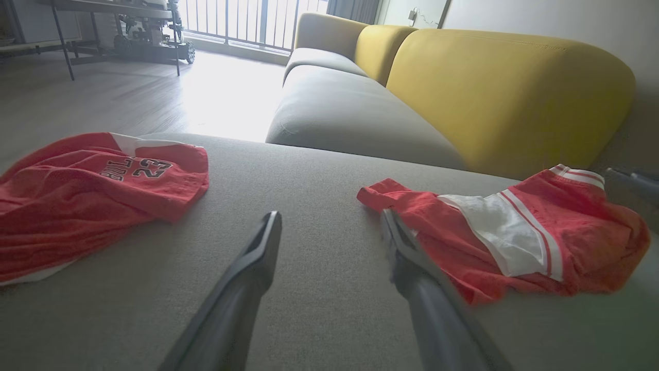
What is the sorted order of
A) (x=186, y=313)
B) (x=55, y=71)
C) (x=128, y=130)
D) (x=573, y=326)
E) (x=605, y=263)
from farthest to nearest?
(x=55, y=71), (x=128, y=130), (x=605, y=263), (x=573, y=326), (x=186, y=313)

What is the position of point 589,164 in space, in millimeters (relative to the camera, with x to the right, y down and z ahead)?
(729, -39, 664)

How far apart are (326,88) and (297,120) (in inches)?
15.27

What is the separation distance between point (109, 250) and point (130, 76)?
218.4cm

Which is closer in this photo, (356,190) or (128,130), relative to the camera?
(356,190)

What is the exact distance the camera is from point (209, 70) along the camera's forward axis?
236.0 cm

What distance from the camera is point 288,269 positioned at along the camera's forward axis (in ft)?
0.751

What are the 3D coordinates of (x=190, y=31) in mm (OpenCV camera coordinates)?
(-1733, -1861, 3137)

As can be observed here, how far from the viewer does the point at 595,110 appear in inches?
22.76

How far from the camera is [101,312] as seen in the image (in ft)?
0.570

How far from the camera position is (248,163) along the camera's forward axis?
14.81 inches

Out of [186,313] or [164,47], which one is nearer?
[186,313]

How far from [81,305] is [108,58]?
2.822m

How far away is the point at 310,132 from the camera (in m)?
0.648

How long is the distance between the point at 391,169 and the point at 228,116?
52.97 inches

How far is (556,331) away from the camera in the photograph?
0.222m

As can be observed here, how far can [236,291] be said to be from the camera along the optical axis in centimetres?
6.9

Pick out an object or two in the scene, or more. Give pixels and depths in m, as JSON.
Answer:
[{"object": "garment", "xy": [505, 232], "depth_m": 0.282}]
